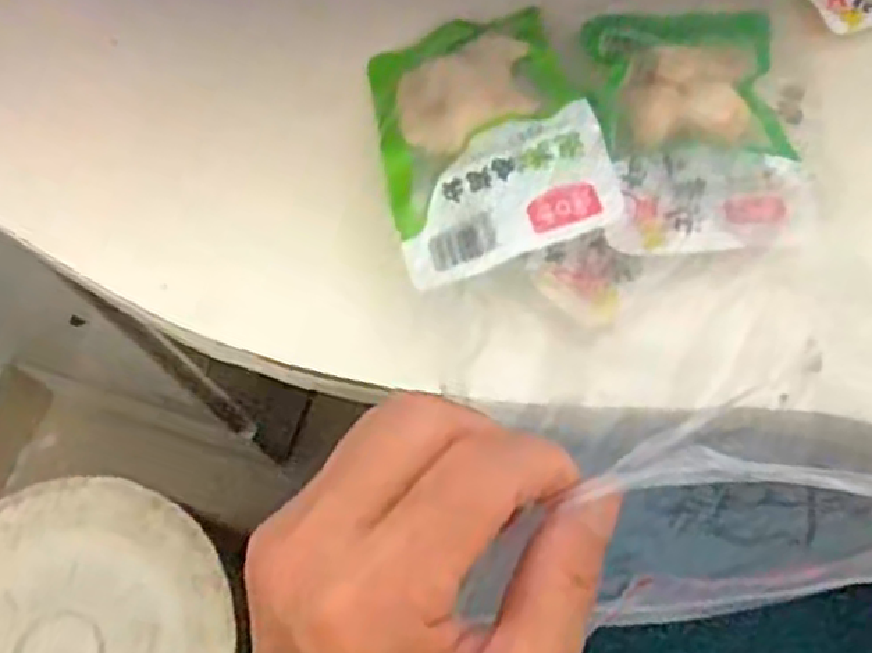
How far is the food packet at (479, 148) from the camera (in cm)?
37.5
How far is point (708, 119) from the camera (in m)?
0.372
